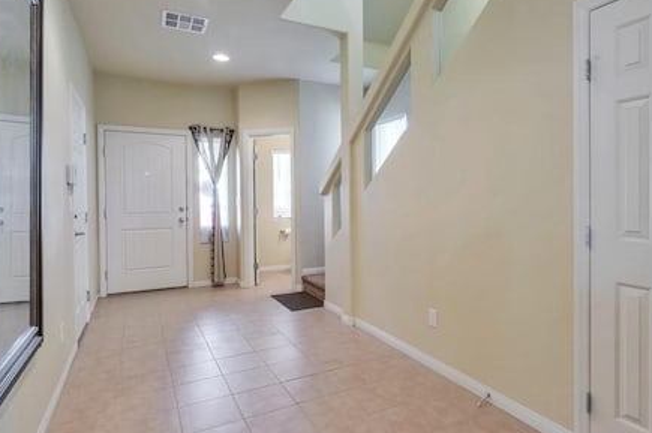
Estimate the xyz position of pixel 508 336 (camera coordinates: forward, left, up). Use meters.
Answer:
(2.21, -1.00, -0.65)

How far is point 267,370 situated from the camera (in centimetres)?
294

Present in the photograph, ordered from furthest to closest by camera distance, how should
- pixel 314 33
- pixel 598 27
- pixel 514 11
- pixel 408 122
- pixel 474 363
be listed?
pixel 314 33 > pixel 408 122 > pixel 474 363 > pixel 514 11 > pixel 598 27

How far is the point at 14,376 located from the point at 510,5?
9.13 feet

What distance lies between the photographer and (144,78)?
539 cm

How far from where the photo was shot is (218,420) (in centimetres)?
234

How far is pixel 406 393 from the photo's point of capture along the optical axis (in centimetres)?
253

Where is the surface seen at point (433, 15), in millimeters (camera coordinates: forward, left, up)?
(2737, -747, 1382)

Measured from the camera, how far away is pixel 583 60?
5.70ft

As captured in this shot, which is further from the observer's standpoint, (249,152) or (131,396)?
(249,152)

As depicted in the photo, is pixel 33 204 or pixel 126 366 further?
pixel 126 366

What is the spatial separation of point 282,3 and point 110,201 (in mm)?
3395

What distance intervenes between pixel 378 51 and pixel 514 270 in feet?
12.6

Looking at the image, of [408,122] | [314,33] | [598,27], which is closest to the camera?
[598,27]

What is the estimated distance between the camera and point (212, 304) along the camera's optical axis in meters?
4.81

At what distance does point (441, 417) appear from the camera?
2.24 meters

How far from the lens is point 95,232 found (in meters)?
5.08

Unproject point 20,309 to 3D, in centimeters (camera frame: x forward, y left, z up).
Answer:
(190, 128, -39)

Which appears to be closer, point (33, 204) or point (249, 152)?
point (33, 204)

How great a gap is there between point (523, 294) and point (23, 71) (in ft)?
8.51

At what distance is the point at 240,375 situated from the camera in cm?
289

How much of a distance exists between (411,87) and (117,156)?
3.94 meters

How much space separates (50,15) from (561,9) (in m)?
2.85
